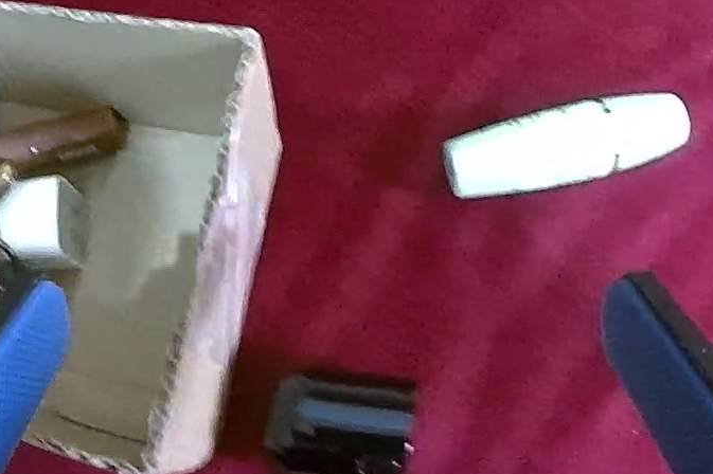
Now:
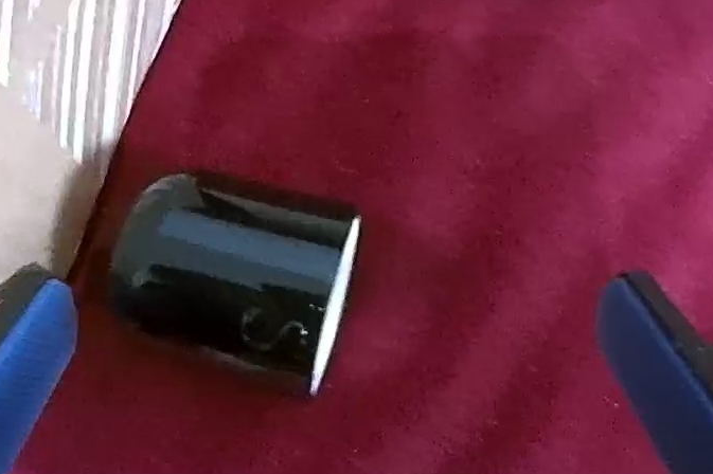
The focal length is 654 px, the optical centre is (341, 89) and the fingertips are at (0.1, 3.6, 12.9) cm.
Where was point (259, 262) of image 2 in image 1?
[364, 426]
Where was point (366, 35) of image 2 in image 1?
[402, 249]
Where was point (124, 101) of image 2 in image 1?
[241, 320]
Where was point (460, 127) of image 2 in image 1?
[475, 308]
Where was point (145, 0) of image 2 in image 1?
[249, 255]
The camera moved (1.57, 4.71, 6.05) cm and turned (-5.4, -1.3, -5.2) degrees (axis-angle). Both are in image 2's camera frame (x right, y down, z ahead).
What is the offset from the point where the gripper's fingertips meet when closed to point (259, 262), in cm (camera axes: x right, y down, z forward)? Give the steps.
Same point in image 1: (364, 426)
Lens distortion: too large to triangulate
Estimated depth ≈ 10.0 cm
Right of the camera = (x − centre x) × depth / focal length = (259 − 341) × 10.0 / 654 = -1.3 cm
Down from the camera = (y − centre y) × depth / focal length = (262 − 89) × 10.0 / 654 = 2.6 cm
Offset = (right, down, depth) − fingertips = (-1.3, 2.6, 10.0) − (0.1, 3.6, 12.9) = (-1.4, -1.0, -2.9) cm
Between the fingers? maybe
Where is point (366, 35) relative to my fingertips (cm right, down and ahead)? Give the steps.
Same point in image 1: (402, 249)
Lens distortion: small
With the camera's turn undone = (402, 249) rotated by (5.4, 1.3, 5.2) degrees = (404, 191)
Disparity in y = 191 − 35 = 156 px
Pixels from centre = 191 − 89 = 102 px
Depth = (focal length × move down − pixels from centre × move ahead) / disparity = (654 × 4.71 − 102 × 6.05) / 156 = (3080.34 − 617.1) / 156 = 2463.24 / 156 = 15.8 cm
Right of the camera = (x − centre x) × depth / focal length = (366 − 341) × 15.8 / 654 = 0.6 cm
Down from the camera = (y − centre y) × depth / focal length = (35 − 89) × 15.8 / 654 = -1.3 cm
Offset = (right, down, depth) − fingertips = (0.6, -1.3, 15.8) − (0.1, 3.6, 12.9) = (0.5, -4.9, 2.9) cm
Between the fingers? no
